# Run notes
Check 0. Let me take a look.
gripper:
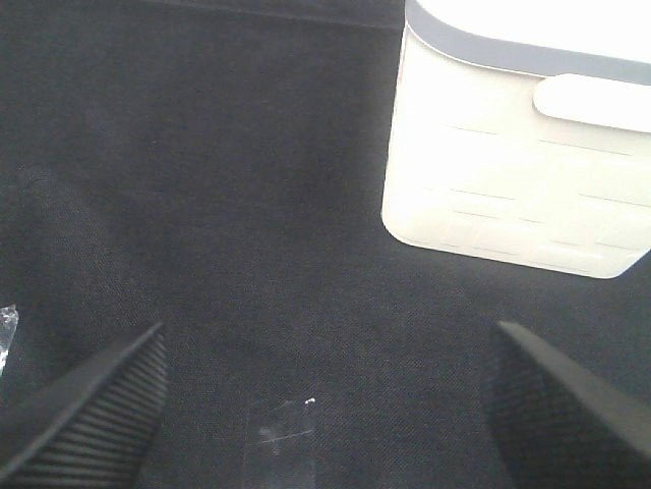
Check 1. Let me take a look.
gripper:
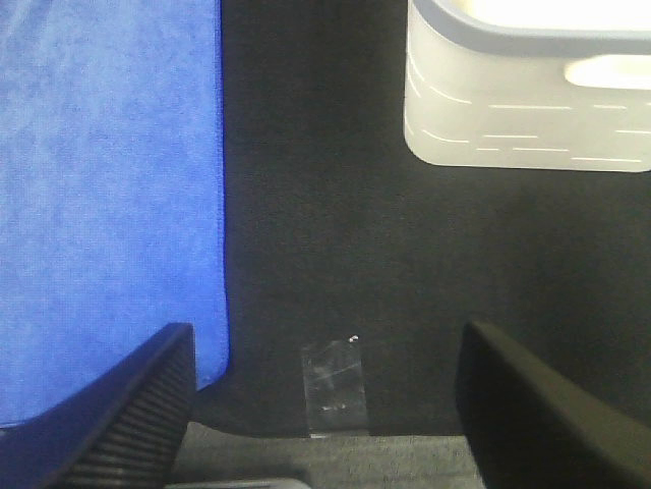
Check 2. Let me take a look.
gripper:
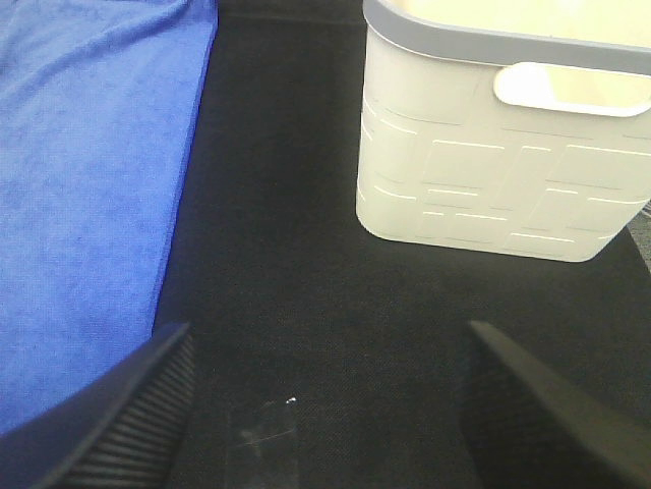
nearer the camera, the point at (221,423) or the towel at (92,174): point at (221,423)
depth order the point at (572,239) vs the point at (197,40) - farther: point at (197,40)
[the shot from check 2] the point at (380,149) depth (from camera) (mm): 351
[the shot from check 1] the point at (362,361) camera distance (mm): 392
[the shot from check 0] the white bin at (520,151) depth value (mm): 322
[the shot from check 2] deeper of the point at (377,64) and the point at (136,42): point at (136,42)
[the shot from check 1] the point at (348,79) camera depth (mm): 458
